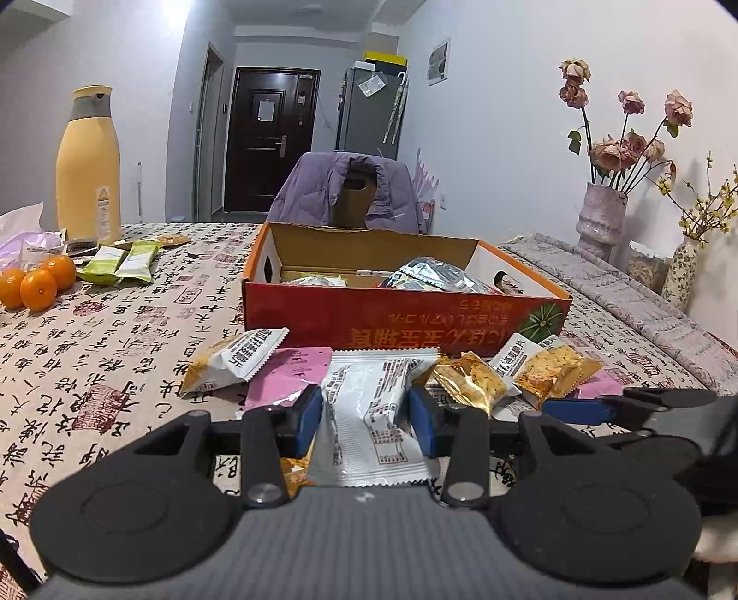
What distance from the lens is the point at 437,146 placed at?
6.933 feet

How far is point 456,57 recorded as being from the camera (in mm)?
1741

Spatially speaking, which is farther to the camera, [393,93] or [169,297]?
[393,93]

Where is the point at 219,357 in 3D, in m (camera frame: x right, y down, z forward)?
(-0.096, 0.032, 0.210)

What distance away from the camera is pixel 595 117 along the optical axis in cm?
82.6

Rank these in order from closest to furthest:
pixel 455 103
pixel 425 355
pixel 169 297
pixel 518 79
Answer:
pixel 425 355
pixel 169 297
pixel 518 79
pixel 455 103

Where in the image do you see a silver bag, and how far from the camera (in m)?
(434, 276), 0.363 m

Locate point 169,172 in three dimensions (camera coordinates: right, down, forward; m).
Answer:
(-1.607, -1.100, 2.333)

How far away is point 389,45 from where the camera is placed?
298.6cm

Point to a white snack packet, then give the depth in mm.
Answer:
(369, 416), 127 mm

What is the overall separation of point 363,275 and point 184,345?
0.282m

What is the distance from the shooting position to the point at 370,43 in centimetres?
301.8

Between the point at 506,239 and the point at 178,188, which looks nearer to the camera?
the point at 506,239

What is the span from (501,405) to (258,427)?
0.207m

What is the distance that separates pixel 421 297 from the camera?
11.04 inches

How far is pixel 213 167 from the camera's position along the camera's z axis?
371.1 centimetres

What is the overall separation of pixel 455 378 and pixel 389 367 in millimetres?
95

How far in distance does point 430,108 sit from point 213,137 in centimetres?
267.1

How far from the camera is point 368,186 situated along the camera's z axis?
1.290m
